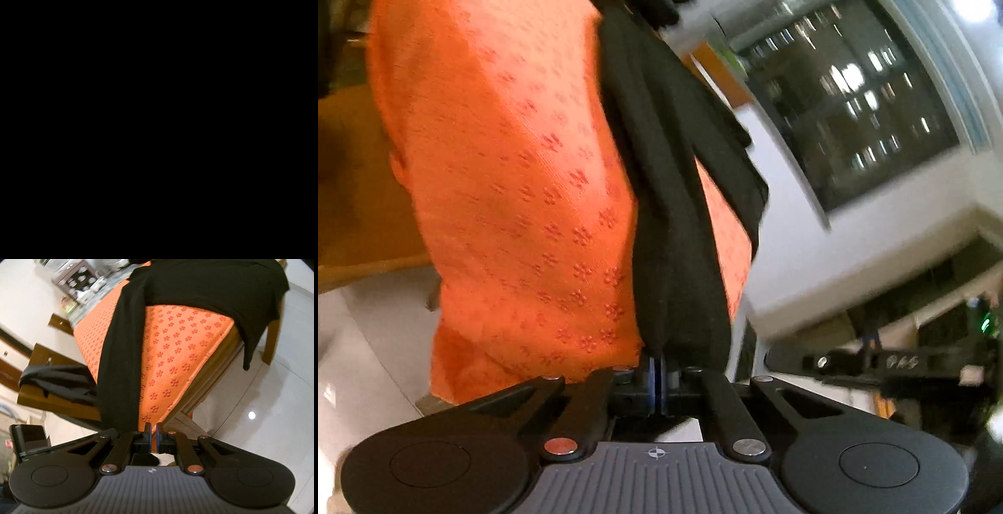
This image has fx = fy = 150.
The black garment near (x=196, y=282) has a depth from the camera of 25.4 centimeters.
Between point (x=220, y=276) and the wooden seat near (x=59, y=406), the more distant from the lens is the wooden seat near (x=59, y=406).
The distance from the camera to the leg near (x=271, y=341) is 62.8 centimeters.
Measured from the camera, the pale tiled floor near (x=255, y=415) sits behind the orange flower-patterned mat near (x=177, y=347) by 52.0 centimeters.
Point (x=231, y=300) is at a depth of 19.2 centimeters.
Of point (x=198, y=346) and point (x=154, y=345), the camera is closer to point (x=198, y=346).
